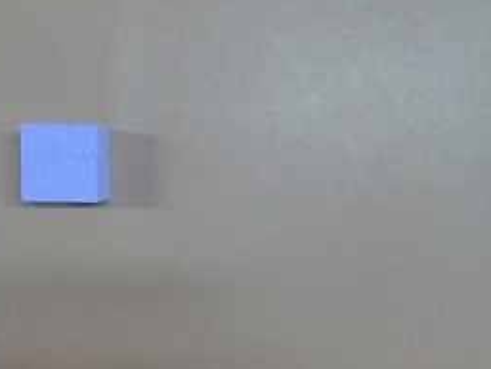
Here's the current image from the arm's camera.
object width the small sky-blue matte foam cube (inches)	2.7
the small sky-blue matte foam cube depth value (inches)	22.7
